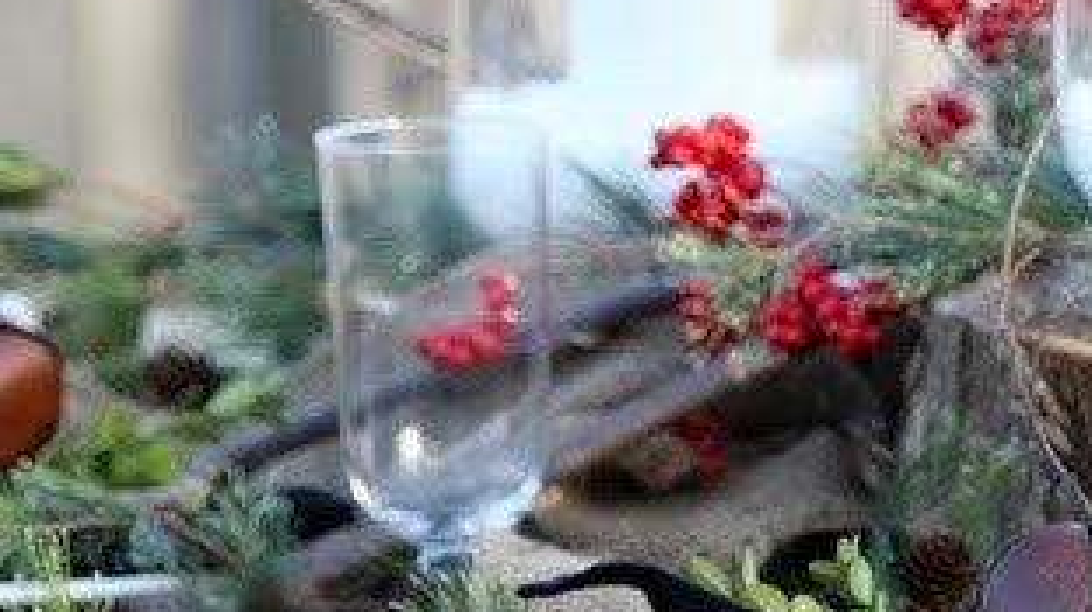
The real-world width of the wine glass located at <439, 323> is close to 0.08 m.
